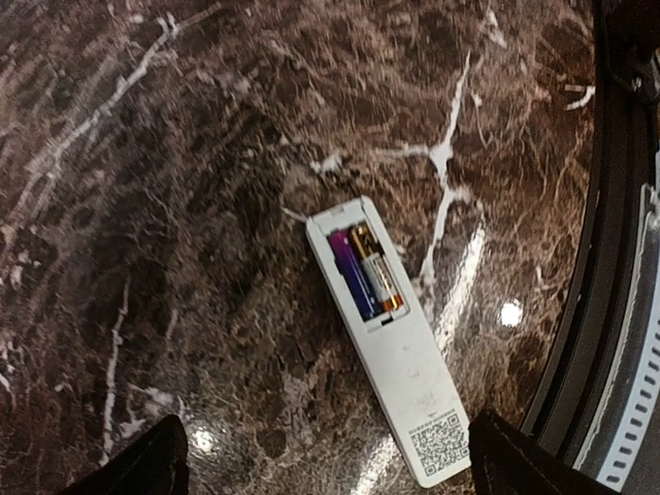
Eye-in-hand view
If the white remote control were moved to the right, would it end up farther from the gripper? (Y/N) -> Y
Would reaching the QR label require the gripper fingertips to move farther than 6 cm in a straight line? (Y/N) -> Y
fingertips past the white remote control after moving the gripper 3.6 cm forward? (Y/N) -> N
